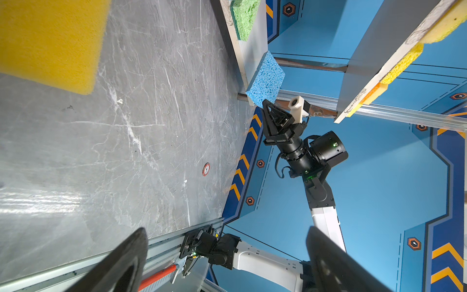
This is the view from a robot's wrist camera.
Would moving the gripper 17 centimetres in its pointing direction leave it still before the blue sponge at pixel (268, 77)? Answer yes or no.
yes
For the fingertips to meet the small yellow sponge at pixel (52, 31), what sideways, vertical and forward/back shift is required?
left: 13.5 centimetres; up: 10.3 centimetres; forward: 9.2 centimetres
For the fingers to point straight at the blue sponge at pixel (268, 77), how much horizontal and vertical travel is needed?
right: 10.2 centimetres; up: 4.4 centimetres
